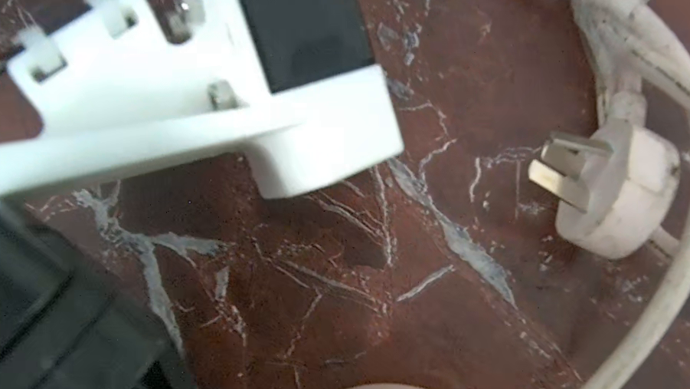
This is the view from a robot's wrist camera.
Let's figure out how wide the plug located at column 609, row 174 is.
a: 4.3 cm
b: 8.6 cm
a
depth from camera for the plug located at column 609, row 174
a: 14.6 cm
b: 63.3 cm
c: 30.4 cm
a
